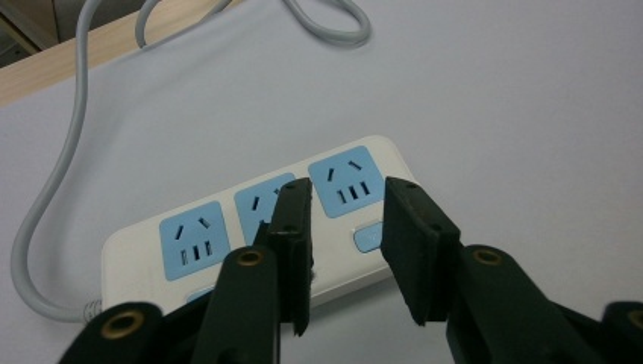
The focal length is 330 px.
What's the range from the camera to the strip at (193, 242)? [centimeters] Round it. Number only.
17
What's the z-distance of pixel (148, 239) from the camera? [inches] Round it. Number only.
7
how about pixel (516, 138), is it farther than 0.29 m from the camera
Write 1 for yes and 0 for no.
0
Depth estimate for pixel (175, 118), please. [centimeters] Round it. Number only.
25
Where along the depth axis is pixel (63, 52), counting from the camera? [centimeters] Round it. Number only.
33
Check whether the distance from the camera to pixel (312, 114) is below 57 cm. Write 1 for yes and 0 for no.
1
